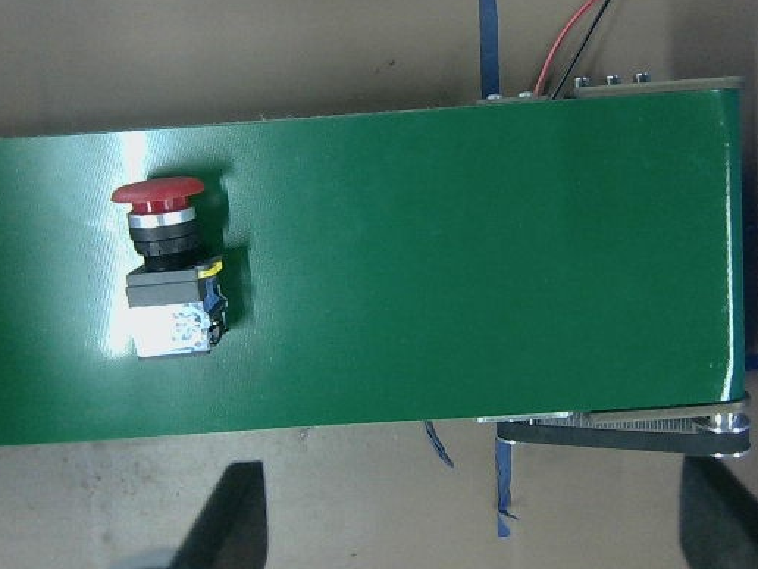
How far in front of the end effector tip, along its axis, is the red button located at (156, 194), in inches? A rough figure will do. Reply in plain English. Along the gripper's pointing direction, the red button located at (156, 194) lies ahead of the fingertips by 6 in.
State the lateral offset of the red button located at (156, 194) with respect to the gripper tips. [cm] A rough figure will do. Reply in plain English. The lateral move that lines the hand up with the red button located at (156, 194) is 13 cm to the left.
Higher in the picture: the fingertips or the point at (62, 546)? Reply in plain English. In the picture, the fingertips appear higher than the point at (62, 546).
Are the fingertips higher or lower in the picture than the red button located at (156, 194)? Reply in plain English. The fingertips are lower in the picture.
